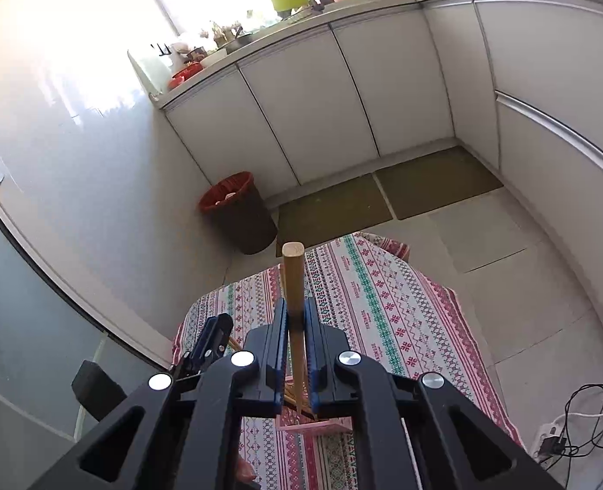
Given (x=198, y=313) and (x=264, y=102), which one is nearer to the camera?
(x=198, y=313)

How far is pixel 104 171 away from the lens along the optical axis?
0.621 m

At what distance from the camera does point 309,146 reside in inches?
44.37

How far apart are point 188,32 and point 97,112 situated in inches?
41.08

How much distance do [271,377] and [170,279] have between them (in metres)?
0.847

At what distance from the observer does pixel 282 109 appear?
1008mm

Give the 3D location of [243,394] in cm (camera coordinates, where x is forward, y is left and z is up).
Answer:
(6.6, 1.6, -4.2)

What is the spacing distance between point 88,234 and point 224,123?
75.0cm

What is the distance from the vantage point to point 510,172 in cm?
69.4

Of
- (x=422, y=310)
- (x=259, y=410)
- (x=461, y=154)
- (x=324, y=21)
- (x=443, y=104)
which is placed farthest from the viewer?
(x=461, y=154)

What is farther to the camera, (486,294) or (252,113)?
(252,113)

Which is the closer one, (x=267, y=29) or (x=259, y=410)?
(x=259, y=410)

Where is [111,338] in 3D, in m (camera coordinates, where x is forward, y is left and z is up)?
(0.447, 0.412, -0.206)

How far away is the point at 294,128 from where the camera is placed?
3.505 ft

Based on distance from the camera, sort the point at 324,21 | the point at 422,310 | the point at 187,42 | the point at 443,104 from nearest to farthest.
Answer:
the point at 422,310, the point at 324,21, the point at 443,104, the point at 187,42

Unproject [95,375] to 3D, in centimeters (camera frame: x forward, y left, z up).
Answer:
(10.2, 11.5, -7.3)

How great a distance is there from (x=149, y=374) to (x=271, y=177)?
0.989 meters

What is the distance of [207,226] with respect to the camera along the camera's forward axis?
3.687 ft

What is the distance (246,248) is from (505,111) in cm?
115.1

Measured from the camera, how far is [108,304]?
0.458 m

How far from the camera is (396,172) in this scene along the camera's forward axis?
1.165 meters

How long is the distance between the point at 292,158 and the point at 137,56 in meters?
0.917

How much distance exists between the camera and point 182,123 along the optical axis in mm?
1025
